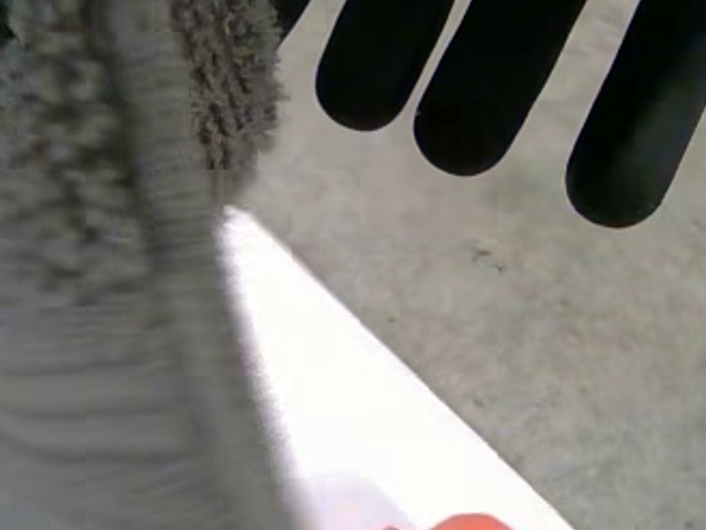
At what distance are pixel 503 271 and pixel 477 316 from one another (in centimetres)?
4.1

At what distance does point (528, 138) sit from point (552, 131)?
1.8 cm

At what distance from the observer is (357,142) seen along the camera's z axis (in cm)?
64.9

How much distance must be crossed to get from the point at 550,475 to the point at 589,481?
0.029 metres

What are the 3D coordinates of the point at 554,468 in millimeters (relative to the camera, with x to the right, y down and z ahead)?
(157, 158, 672)

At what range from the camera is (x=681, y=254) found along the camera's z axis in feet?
1.998

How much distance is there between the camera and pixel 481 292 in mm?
653

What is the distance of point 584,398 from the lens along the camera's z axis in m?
0.652

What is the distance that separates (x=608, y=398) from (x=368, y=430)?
0.205 m

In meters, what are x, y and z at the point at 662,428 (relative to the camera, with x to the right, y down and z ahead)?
(0.231, 0.121, 0.642)

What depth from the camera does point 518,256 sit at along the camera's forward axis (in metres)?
0.640

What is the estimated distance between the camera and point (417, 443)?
591 millimetres

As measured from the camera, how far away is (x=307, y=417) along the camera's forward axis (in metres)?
0.512

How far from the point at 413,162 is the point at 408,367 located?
0.165 m

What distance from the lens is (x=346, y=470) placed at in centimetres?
49.8

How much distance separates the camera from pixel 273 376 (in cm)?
52.1

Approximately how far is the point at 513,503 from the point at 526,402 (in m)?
0.076

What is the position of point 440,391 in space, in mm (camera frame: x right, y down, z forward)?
(70, 99, 680)
